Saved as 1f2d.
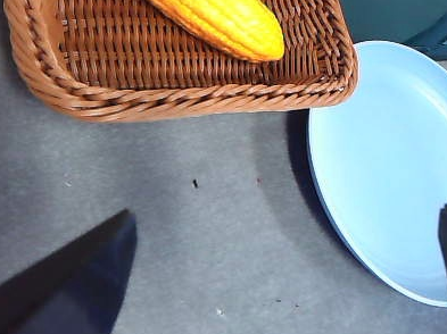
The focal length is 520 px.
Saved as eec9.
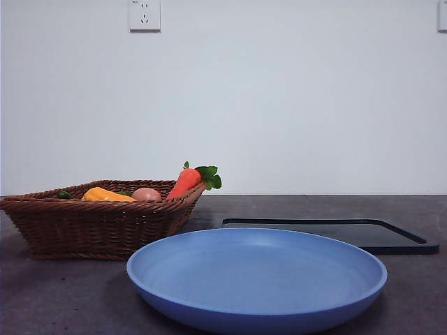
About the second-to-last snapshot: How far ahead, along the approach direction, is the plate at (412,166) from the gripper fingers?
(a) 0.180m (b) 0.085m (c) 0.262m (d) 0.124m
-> c
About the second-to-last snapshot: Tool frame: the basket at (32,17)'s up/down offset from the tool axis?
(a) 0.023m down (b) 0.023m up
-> b
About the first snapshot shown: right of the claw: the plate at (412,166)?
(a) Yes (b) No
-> a
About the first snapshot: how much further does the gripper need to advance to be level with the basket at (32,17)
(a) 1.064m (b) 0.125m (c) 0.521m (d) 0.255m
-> b
